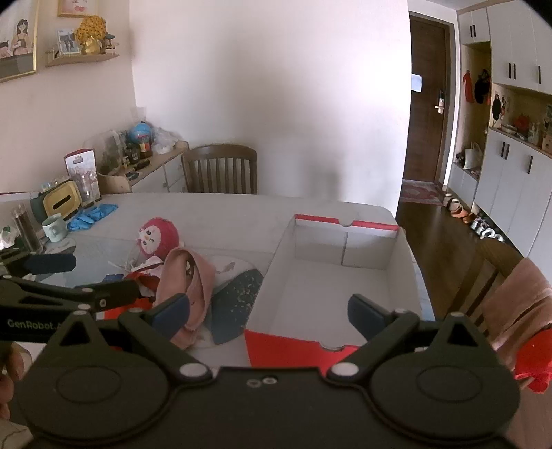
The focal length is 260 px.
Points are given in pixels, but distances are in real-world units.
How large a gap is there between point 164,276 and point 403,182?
303.2cm

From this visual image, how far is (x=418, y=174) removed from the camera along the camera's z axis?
2.776 metres

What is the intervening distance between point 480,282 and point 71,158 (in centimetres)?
247.9

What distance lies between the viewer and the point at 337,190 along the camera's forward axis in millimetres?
1458

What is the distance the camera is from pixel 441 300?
1.298 metres

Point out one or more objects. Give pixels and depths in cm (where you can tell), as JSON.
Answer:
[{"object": "pink cloth", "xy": [186, 280], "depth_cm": 43.2}, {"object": "mug", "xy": [55, 228], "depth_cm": 62.8}, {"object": "yellow tissue box", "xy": [60, 202], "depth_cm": 73.0}, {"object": "pink garment", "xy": [518, 304]}]

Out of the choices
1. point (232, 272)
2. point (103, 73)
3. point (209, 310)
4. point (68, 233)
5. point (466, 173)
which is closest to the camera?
point (209, 310)

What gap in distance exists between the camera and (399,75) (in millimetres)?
1028

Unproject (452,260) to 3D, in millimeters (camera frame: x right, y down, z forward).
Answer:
(1391, 183, 1611)

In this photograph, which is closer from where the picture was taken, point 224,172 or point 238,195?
point 238,195

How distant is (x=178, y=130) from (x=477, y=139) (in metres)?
2.903

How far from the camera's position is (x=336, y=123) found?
4.104ft

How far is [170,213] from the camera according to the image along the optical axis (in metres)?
0.754

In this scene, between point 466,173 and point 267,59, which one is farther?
point 466,173

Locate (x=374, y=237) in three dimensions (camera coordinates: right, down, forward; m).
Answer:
(0.197, 0.003, 0.462)

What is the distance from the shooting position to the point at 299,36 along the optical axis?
101.6 centimetres

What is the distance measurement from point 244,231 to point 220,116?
0.970 meters

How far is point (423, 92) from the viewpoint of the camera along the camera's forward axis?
2220mm
